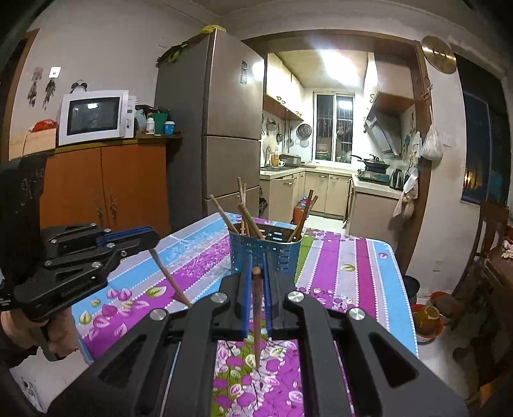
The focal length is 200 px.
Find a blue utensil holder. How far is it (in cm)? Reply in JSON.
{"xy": [284, 254], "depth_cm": 35.6}
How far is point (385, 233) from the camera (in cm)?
149.3
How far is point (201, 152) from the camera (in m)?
0.994
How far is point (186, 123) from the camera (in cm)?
101.1
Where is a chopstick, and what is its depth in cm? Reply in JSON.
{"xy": [220, 209], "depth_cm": 38.3}
